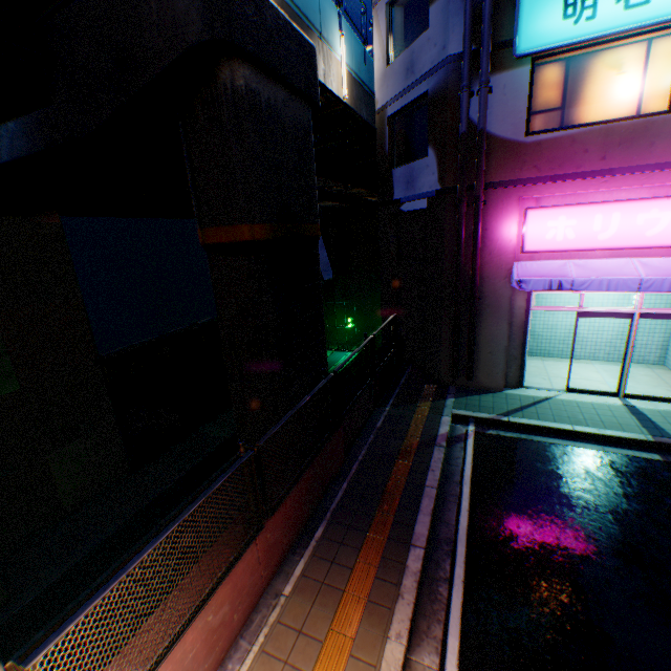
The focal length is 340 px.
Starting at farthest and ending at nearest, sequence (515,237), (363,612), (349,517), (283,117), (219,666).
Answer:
(515,237) → (283,117) → (349,517) → (363,612) → (219,666)

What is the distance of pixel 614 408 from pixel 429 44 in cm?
1064

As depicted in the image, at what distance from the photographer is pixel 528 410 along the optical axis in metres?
8.91

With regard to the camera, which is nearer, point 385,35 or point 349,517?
point 349,517

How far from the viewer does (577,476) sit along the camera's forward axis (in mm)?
6793

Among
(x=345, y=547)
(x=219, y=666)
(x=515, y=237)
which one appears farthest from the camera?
(x=515, y=237)

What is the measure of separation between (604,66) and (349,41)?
27.5 feet

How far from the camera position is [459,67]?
26.9 feet

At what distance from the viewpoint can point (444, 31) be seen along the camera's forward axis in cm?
823

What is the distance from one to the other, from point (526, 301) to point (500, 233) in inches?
82.2

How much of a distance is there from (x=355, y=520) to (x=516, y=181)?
8.61 m

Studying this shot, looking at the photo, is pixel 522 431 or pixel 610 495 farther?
pixel 522 431

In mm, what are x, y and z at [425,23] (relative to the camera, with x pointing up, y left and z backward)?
(8897, -2557, -9570)

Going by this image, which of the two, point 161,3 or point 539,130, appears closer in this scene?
point 161,3

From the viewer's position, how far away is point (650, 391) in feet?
31.0

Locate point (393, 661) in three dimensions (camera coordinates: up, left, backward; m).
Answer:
(-3.78, -0.68, -3.90)

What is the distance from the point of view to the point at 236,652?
4.05m

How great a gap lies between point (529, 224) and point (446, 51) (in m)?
4.74

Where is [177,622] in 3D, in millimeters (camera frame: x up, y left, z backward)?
(-2998, 1650, -3508)

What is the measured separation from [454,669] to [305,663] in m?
1.76

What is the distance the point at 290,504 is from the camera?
5.27m

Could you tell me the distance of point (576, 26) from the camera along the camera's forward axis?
23.5 ft

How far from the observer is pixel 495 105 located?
8.15 m
